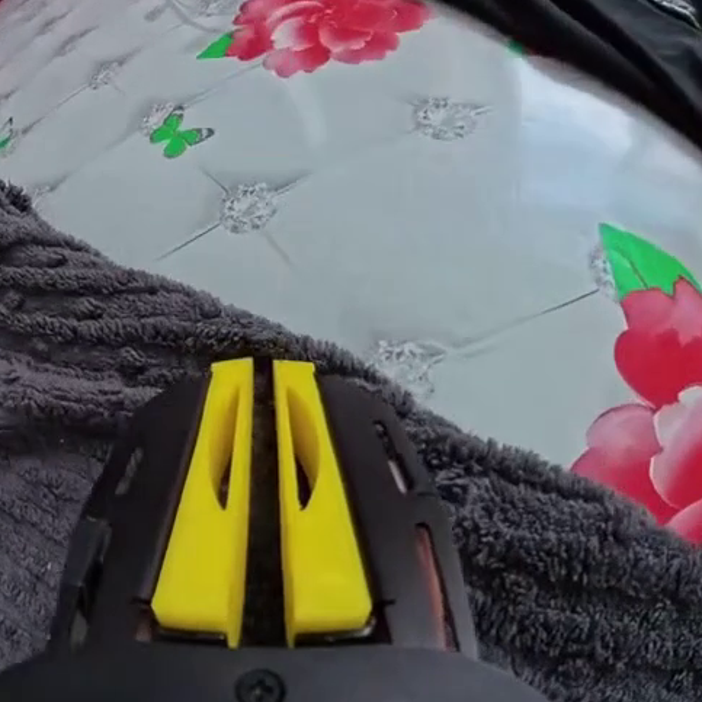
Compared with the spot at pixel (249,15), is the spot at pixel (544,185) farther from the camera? no
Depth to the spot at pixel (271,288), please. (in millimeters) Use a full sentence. The image puts the spot at pixel (271,288) at a depth of 219 millimetres.
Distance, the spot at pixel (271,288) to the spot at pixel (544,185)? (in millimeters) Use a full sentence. The distance of the spot at pixel (271,288) from the spot at pixel (544,185) is about 163 millimetres.
